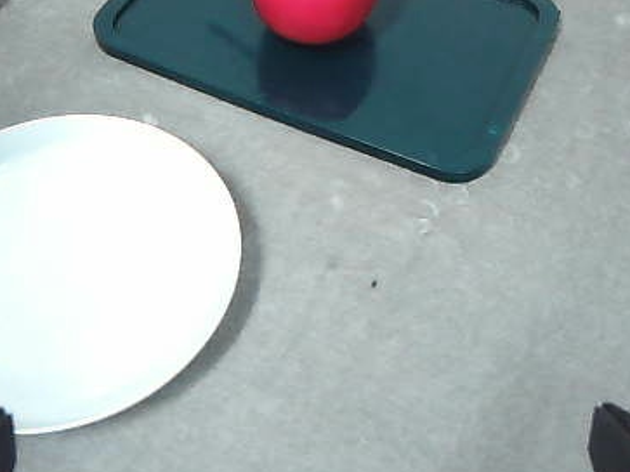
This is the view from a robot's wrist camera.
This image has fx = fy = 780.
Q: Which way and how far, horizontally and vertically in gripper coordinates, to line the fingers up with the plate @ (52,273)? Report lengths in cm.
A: 12.8 cm left, 8.7 cm down
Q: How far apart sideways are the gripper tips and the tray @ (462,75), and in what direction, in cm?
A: 9.7 cm right
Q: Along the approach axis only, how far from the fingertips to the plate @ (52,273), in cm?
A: 26.6 cm
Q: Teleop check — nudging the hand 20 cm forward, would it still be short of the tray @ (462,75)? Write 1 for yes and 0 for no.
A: 1
